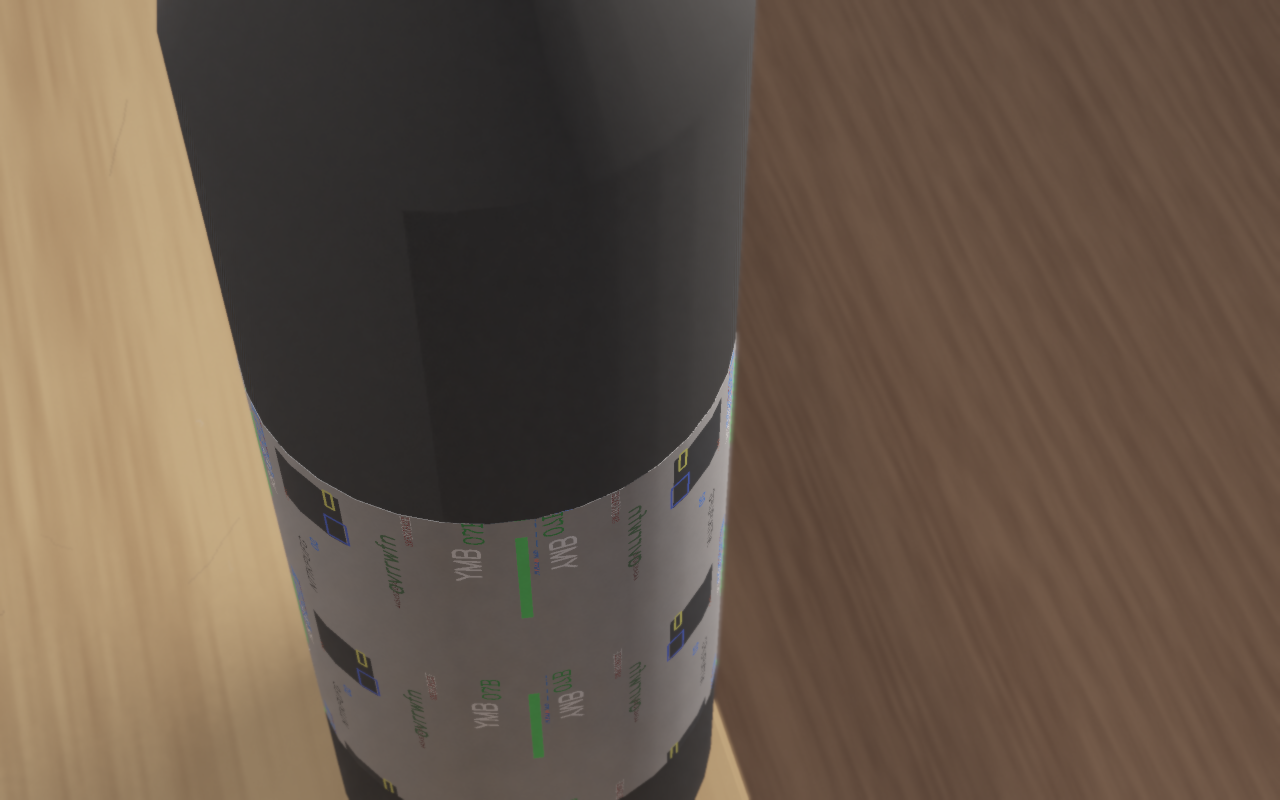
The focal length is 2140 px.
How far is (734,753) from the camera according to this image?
1.396 meters

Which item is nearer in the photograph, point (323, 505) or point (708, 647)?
point (323, 505)

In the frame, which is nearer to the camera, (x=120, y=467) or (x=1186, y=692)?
(x=120, y=467)

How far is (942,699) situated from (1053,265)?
15.46 inches

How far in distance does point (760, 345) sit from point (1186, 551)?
1.123 ft

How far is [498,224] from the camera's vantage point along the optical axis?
0.292 metres

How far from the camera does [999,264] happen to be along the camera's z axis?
1642mm

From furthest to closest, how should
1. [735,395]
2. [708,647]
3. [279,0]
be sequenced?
[735,395] → [708,647] → [279,0]

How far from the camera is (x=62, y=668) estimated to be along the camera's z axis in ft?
1.675

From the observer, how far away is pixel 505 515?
34.9cm

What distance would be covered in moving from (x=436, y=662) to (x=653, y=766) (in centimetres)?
7.5

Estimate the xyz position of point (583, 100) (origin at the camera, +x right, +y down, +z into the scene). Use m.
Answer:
(-0.008, -0.040, 0.286)

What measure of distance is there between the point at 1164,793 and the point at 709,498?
1.069m

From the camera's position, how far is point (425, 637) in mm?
384

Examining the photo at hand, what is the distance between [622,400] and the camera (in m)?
0.335

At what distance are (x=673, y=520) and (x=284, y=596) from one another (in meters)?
0.175

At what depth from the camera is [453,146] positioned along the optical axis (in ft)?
0.933

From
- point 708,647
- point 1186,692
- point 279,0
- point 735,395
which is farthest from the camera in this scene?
point 735,395

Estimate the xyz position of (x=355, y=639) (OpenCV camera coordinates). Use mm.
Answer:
(-53, 45, 398)

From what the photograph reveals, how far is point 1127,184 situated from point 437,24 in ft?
4.849

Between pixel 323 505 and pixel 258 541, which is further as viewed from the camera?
pixel 258 541

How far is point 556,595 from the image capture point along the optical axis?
1.222 ft

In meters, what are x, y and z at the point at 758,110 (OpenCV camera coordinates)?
(0.096, -0.235, 1.739)
